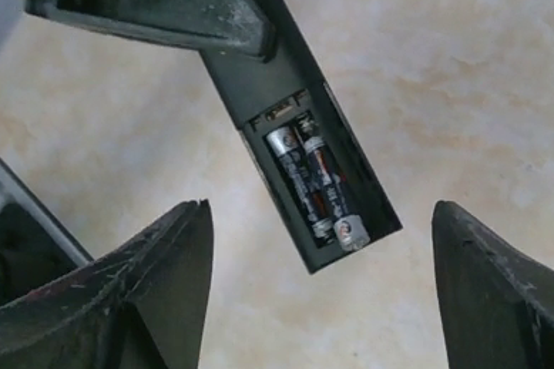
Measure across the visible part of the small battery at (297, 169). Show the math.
True size: about 4.5 cm
Opposite edges: (278, 129), (331, 240)
Apparent size = sqrt((331 - 278)^2 + (240 - 129)^2) = 123 px
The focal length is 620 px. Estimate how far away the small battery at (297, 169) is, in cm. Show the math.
Distance = focal length * true size / apparent size = 620 * 4.5 / 123 = 22.7 cm
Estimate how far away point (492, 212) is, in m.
0.416
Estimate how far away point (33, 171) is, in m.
0.595
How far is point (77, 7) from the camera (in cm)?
22.5
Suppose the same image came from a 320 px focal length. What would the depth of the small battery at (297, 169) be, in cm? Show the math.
Distance = focal length * true size / apparent size = 320 * 4.5 / 123 = 11.7 cm
